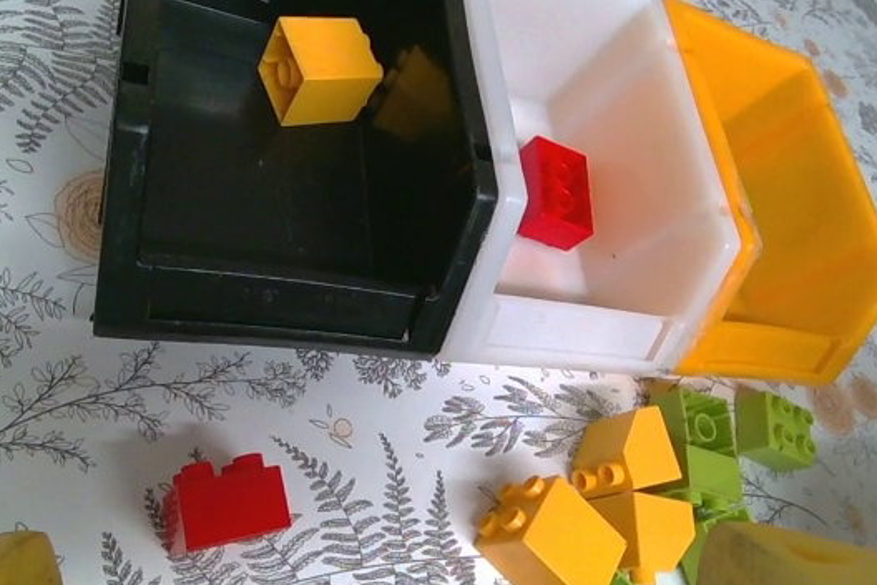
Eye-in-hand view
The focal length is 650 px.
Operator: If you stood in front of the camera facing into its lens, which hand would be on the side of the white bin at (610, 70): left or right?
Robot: left
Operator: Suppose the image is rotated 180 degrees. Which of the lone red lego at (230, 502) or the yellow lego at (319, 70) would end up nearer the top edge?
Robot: the lone red lego
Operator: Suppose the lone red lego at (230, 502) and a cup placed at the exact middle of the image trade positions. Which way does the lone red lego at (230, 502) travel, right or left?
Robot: right
